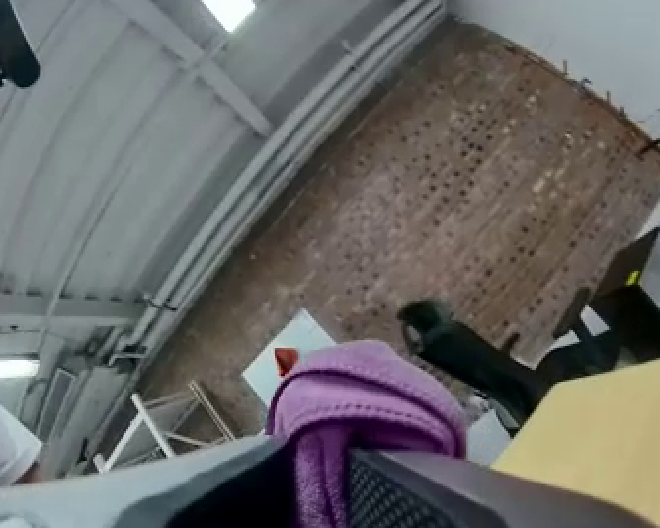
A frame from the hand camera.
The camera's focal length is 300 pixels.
How far does the cloth at [338, 469] lie from the point of view of this shot? -> roughly 0.09 meters
how far away is the spot at [552, 345] from the camera in this shot -> roughly 1.55 meters
Which sits in front relative to the camera, the spot at [56, 129] or the spot at [398, 91]? -> the spot at [56, 129]
